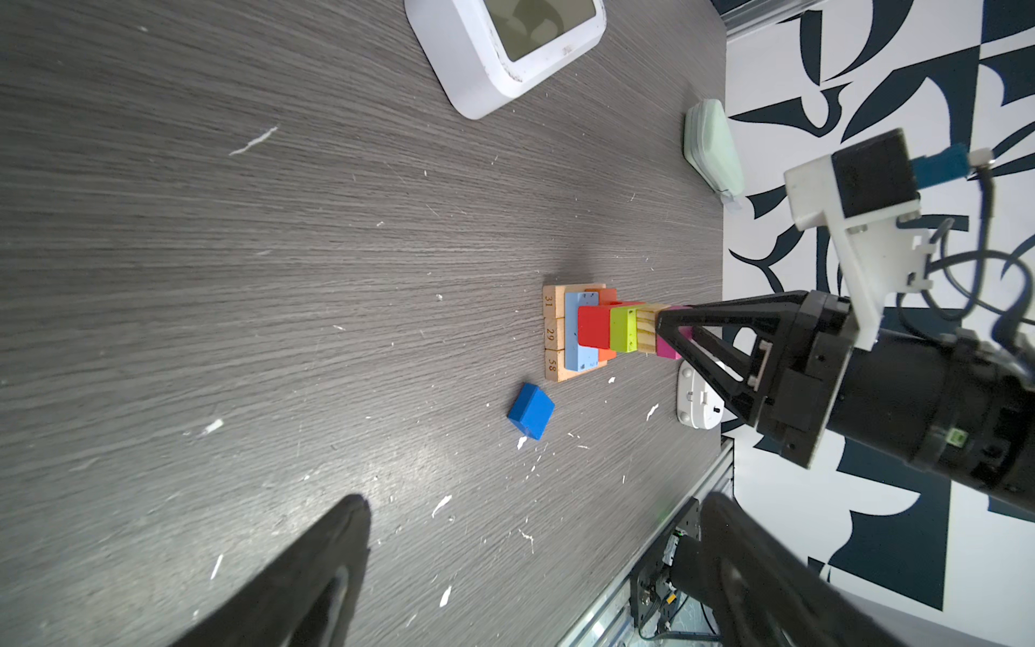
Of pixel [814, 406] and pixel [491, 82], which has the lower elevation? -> Pixel [491, 82].
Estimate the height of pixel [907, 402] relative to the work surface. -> 21.2 centimeters.
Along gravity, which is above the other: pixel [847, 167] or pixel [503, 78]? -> Pixel [847, 167].
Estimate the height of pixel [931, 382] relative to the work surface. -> 21.9 centimeters.
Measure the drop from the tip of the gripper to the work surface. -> 13.5 centimeters.
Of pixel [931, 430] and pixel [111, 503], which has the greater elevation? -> Pixel [931, 430].
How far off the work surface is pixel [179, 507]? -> 0.0 centimeters.
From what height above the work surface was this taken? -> 19.9 centimeters.
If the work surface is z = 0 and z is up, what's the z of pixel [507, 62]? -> 5.1 centimeters.
